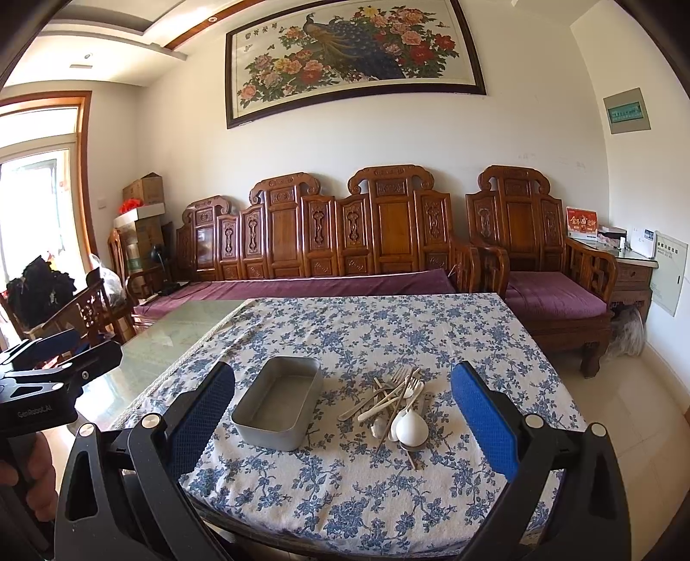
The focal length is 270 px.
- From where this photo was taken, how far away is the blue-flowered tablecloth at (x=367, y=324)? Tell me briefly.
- I'd estimate 77.6 centimetres.
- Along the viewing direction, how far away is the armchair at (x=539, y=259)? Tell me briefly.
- Looks like 130.9 centimetres.
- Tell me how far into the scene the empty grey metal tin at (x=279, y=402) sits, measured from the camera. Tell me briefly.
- Roughly 49.3 centimetres from the viewpoint.
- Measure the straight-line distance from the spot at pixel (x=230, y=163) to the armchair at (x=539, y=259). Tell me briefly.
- About 222.2 centimetres, straight-line.
